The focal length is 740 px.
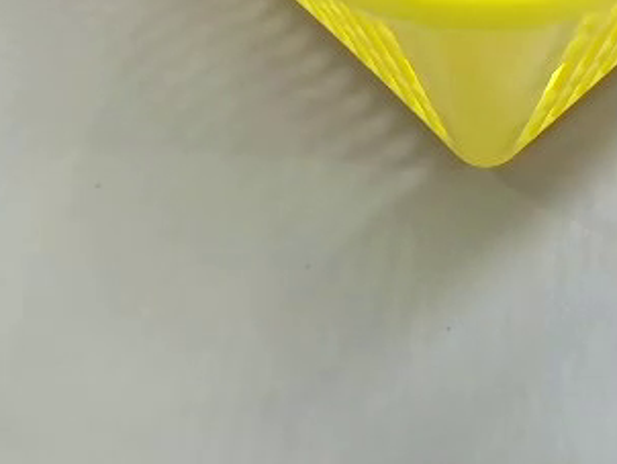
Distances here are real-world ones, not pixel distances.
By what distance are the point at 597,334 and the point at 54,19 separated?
25.4cm

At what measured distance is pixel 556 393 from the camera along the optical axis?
0.229 m

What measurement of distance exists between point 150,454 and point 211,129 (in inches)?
4.80

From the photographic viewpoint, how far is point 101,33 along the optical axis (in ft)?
0.973

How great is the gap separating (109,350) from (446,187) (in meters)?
0.136

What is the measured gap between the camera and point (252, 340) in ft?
0.834

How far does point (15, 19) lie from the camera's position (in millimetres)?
310

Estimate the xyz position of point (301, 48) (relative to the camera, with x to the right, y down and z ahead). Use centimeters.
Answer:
(-0.3, -7.0, 27.5)

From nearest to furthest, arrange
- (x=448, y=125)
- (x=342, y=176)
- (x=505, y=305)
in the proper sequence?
1. (x=448, y=125)
2. (x=505, y=305)
3. (x=342, y=176)

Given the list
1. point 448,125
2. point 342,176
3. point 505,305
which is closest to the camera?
point 448,125

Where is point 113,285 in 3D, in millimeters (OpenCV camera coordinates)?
(-73, 19, 270)

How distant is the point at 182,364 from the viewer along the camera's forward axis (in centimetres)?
25.8

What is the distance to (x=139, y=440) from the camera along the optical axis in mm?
255

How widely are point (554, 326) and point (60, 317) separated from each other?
0.594 feet

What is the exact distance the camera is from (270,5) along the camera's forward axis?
282 mm

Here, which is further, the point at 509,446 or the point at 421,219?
the point at 421,219

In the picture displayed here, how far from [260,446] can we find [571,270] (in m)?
0.121

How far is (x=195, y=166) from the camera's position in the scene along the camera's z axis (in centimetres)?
27.4

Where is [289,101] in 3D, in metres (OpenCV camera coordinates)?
(-0.007, -0.048, 0.271)

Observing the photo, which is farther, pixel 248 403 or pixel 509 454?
pixel 248 403

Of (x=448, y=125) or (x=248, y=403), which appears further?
(x=248, y=403)

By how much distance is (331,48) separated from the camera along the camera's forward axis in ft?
0.892

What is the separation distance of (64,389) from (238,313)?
7.5cm
